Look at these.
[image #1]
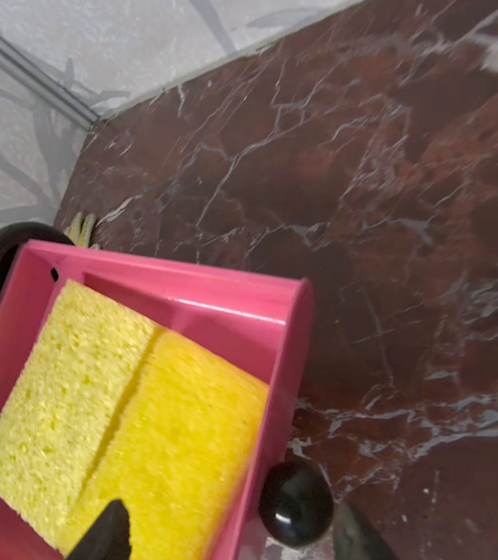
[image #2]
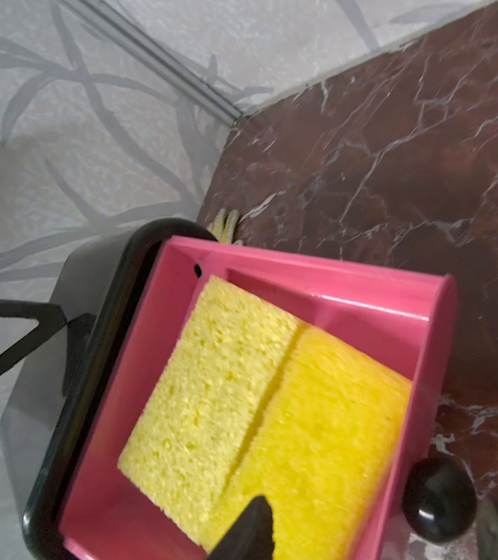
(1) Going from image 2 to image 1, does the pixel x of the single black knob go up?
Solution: no
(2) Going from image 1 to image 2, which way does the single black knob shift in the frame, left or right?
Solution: right
